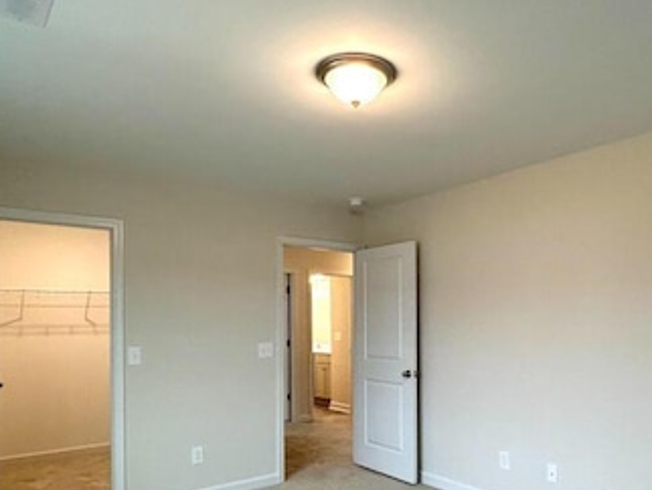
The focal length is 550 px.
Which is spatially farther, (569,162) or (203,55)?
(569,162)

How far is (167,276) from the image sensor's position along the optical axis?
165 inches

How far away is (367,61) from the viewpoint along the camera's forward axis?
229 cm

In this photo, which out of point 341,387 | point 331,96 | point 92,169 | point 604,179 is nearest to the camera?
point 331,96

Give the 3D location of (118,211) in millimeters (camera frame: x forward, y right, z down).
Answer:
(4075, -1404, -192)

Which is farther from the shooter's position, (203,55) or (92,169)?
(92,169)

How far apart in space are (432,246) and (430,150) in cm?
122

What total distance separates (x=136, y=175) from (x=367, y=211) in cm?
202

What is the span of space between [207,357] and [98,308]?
230cm

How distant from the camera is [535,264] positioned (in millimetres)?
3578

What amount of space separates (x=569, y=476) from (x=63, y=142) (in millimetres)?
3649

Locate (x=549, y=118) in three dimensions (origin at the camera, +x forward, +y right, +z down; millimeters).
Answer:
(2831, 1169, -637)

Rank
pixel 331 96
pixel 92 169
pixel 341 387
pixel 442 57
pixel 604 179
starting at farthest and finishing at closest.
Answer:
1. pixel 341 387
2. pixel 92 169
3. pixel 604 179
4. pixel 331 96
5. pixel 442 57

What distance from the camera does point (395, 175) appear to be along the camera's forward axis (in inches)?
158

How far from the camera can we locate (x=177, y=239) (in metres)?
4.27

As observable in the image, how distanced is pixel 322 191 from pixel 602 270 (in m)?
2.24

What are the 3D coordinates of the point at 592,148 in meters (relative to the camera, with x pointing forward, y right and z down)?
(3.28, 1.63, -0.57)

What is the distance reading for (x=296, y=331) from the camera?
7.77 m

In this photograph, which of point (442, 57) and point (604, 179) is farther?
point (604, 179)

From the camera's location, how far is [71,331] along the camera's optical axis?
590 centimetres

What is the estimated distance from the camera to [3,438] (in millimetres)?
5383

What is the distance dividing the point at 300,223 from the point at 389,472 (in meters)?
2.28

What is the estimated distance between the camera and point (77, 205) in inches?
156
